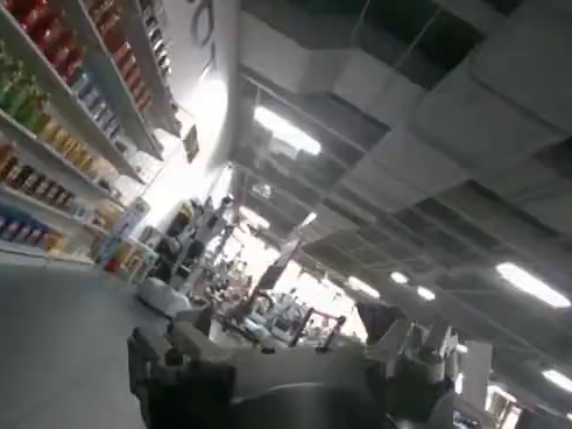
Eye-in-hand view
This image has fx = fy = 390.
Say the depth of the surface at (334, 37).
4848 millimeters from the camera.

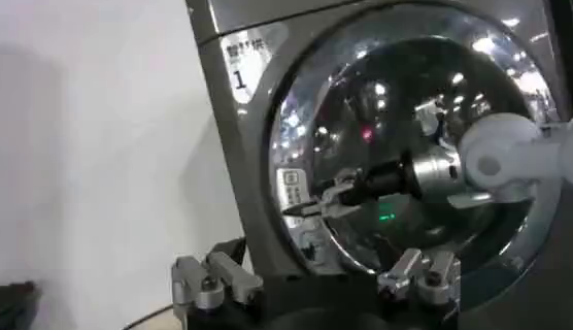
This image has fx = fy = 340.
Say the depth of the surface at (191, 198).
1292 millimeters from the camera.

